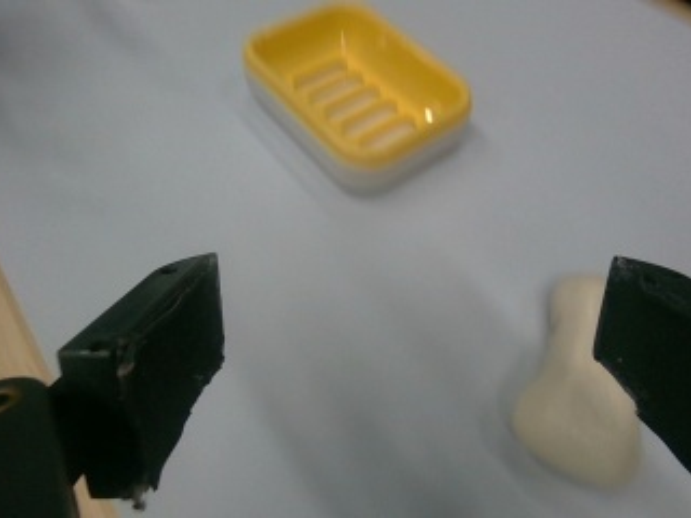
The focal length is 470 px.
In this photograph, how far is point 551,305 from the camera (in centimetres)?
22.8

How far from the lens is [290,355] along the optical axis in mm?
225

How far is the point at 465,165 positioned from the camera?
0.941 feet

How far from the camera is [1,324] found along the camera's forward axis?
24.0 cm

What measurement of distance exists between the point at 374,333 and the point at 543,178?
0.15 meters

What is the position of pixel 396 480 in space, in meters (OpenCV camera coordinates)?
(0.022, 0.094, 0.198)

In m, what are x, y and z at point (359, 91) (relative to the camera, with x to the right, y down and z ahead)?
(0.009, -0.108, 0.302)

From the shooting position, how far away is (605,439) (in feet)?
0.59

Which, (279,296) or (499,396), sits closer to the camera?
(499,396)

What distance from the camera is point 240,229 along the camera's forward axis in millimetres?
260

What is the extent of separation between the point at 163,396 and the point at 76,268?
0.21 m

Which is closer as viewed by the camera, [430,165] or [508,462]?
[508,462]

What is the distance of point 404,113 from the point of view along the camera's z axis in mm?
293

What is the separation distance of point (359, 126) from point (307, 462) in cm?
19.1

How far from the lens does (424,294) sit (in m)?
0.24

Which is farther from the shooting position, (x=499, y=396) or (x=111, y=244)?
(x=111, y=244)

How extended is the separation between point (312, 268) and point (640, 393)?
0.602 ft

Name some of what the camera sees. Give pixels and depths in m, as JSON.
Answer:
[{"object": "yellow soap dish", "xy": [359, 91], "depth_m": 0.302}, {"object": "cream soap bar", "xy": [568, 406], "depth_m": 0.187}]
